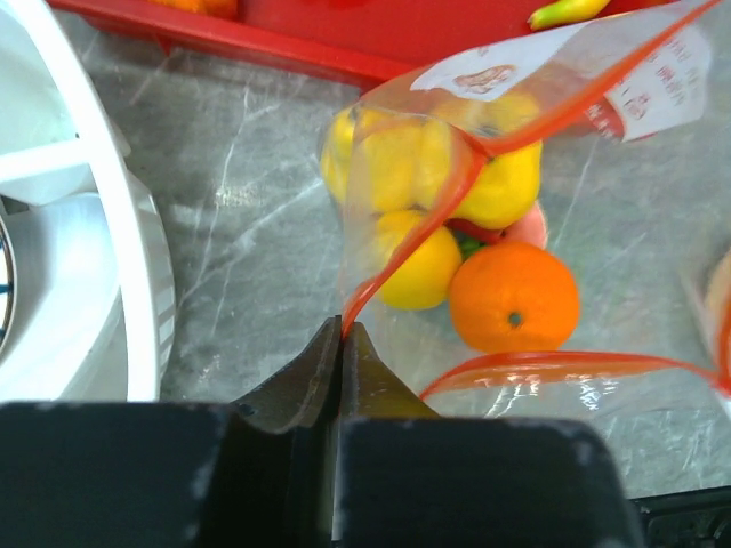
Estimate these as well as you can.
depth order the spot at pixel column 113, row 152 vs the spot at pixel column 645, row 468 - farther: the spot at pixel column 645, row 468
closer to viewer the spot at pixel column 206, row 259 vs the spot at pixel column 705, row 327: the spot at pixel column 206, row 259
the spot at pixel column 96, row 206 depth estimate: 10.8 in
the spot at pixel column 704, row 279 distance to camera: 17.2 in
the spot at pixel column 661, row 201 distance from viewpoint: 16.6 in
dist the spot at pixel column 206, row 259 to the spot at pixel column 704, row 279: 18.4 in
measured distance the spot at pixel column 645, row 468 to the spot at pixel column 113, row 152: 20.6 in
